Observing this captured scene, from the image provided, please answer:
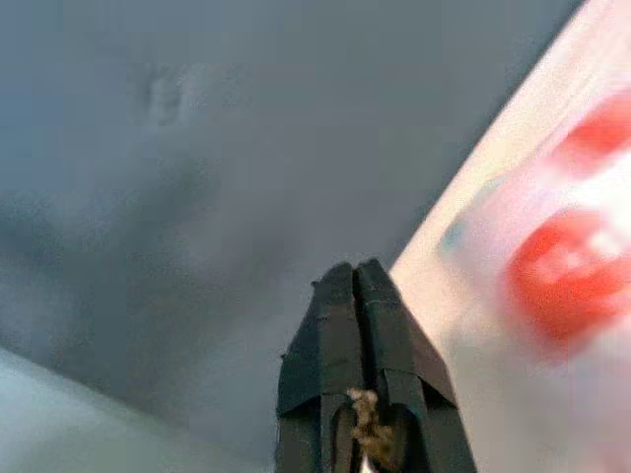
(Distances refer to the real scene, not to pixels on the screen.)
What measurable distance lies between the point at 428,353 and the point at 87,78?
0.277m

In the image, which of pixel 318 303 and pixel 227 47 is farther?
pixel 227 47

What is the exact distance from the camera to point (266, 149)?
0.325 metres

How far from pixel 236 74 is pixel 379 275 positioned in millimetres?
260

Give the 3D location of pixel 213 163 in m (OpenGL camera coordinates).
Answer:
(-0.079, 0.053, -0.306)

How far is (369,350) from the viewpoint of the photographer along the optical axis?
73 mm

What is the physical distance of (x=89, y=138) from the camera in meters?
0.264

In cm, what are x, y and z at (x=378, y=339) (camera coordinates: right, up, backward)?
(1.1, -2.0, -7.3)

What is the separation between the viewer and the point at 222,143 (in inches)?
12.07

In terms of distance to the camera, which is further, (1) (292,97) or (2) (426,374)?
(1) (292,97)

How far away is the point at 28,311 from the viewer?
260 millimetres

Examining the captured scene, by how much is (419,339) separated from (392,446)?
2.0 centimetres

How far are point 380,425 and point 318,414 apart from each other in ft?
0.033

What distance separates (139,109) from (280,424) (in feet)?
0.880

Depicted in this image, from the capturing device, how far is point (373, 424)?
0.211 feet

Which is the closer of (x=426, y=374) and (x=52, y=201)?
(x=426, y=374)

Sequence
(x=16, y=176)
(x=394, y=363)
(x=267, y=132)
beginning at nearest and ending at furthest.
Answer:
(x=394, y=363)
(x=16, y=176)
(x=267, y=132)

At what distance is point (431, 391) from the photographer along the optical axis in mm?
68

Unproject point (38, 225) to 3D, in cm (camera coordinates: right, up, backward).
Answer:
(-17.9, 0.5, -25.7)

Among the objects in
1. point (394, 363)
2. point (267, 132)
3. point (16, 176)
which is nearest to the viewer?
point (394, 363)

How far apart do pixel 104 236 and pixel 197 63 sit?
0.140 metres

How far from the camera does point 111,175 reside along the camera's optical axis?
0.274 m

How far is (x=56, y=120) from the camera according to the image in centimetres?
25.3
